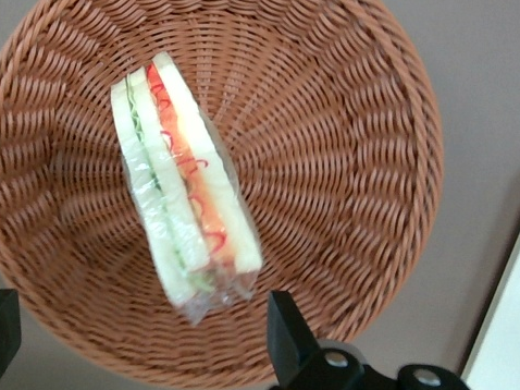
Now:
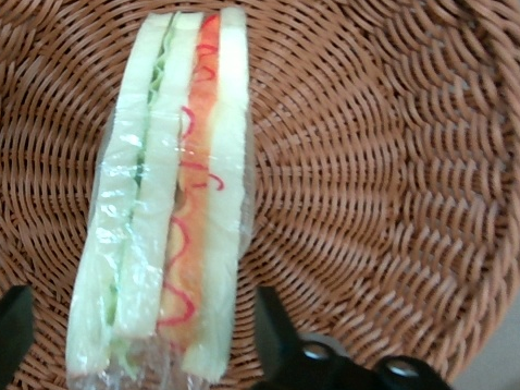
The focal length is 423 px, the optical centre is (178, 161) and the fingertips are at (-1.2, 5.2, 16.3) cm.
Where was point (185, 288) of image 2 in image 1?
[214, 229]
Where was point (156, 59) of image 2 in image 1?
[130, 112]
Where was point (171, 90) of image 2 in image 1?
[149, 126]
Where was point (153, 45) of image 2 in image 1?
[124, 104]
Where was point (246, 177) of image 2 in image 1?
[218, 150]
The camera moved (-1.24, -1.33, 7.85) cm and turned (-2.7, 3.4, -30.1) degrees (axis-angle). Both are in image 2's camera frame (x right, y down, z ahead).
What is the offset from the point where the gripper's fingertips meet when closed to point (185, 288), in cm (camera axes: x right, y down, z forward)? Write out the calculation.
In image 1: (214, 229)
Lens distortion: small
Corrected for the turn = (214, 229) rotated by (2.7, -3.4, 30.1) degrees = (156, 212)
Disparity in y = 212 − 288 = -76 px
Pixels from centre = 212 − 161 = 51 px
Depth = (focal length × move down − pixels from centre × move ahead) / disparity = (423 × (-1.33) − 51 × 7.85) / (-76) = (-562.59 − 400.35) / (-76) = -962.94 / (-76) = 12.7 cm
Right of the camera = (x − centre x) × depth / focal length = (185 − 178) × 12.7 / 423 = 0.2 cm
Down from the camera = (y − centre y) × depth / focal length = (288 − 161) × 12.7 / 423 = 3.8 cm
Offset = (right, down, depth) − fingertips = (0.2, 3.8, 12.7) − (-1.2, 5.2, 16.3) = (1.4, -1.4, -3.6) cm
Between the fingers? no
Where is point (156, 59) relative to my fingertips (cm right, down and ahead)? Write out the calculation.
In image 1: (130, 112)
Lens distortion: small
Corrected for the turn = (130, 112) rotated by (2.7, -3.4, 30.1) degrees = (142, 68)
Disparity in x = 142 − 156 = -14 px
Pixels from centre = 142 − 178 = -36 px
Depth = (focal length × move right − pixels from centre × move ahead) / disparity = (423 × (-1.24) − (-36) × 7.85) / (-14) = (-524.52 − (-282.6)) / (-14) = -241.92 / (-14) = 17.3 cm
Right of the camera = (x − centre x) × depth / focal length = (156 − 178) × 17.3 / 423 = -0.9 cm
Down from the camera = (y − centre y) × depth / focal length = (59 − 161) × 17.3 / 423 = -4.2 cm
Offset = (right, down, depth) − fingertips = (-0.9, -4.2, 17.3) − (-1.2, 5.2, 16.3) = (0.3, -9.4, 1.0) cm
Between the fingers? no
